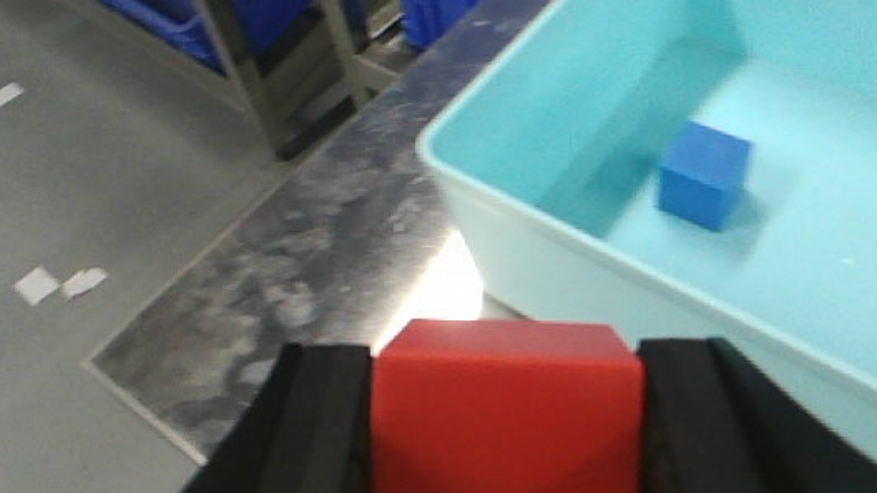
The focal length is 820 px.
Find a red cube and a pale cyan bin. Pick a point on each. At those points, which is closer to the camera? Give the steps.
Red cube: pixel (507, 420), depth: about 10.1 cm
Pale cyan bin: pixel (857, 47), depth: about 42.0 cm
Comparison: 10.1 < 42.0
Closer to the camera: red cube
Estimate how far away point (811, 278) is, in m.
0.373
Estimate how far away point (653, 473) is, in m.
0.098
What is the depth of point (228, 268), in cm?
39.7
